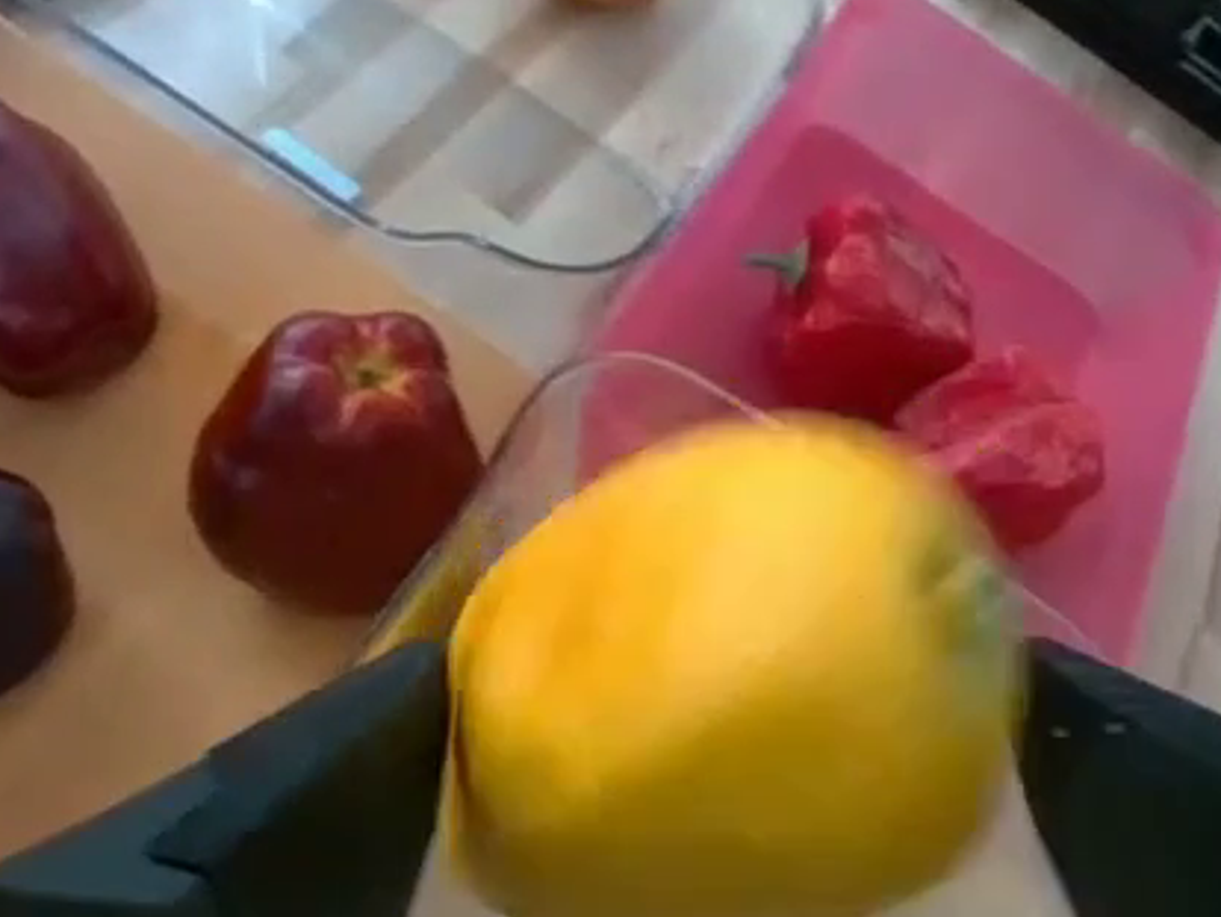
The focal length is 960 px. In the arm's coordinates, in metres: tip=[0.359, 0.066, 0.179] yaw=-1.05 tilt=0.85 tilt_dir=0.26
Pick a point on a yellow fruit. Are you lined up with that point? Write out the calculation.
Yellow fruit: pixel (721, 676)
Spot straight below the gripper: (740, 687)
Error right in the picture ≈ -0.010 m
Error up in the picture ≈ -0.006 m
Picture right, in the arm's axes = (cos(yaw), sin(yaw)) = (cos(-1.05), sin(-1.05)) = (0.498, -0.867)
Picture up, in the arm's axes = (-sin(yaw), cos(yaw)) = (0.867, 0.498)
Move = error right × picture right + error up × picture up = -0.010 × (0.498, -0.867) + (-0.006) × (0.867, 0.498) = (-0.010, 0.006) m
Goal = tip + move = (0.359, 0.066) + (-0.010, 0.006) = (0.349, 0.072) m
Length of the move = √((-0.010)² + 0.006²) = 0.012 m
Lined up (within 0.02 m)? 0.012 < 0.02, so yes
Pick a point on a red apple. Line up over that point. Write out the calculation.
Red apple: pixel (328, 458)
Spot straight below the gripper: (740, 687)
Error right in the picture ≈ -0.059 m
Error up in the picture ≈ 0.080 m
Picture right, in the arm's axes = (cos(yaw), sin(yaw)) = (cos(-1.05), sin(-1.05)) = (0.498, -0.867)
Picture up, in the arm's axes = (-sin(yaw), cos(yaw)) = (0.867, 0.498)
Move = error right × picture right + error up × picture up = -0.059 × (0.498, -0.867) + 0.080 × (0.867, 0.498) = (0.040, 0.091) m
Goal = tip + move = (0.359, 0.066) + (0.040, 0.091) = (0.399, 0.157) m
Length of the move = √(0.040² + 0.091²) = 0.099 m
Lined up before moving (within 0.02 m)? 0.099 ≥ 0.02, so no
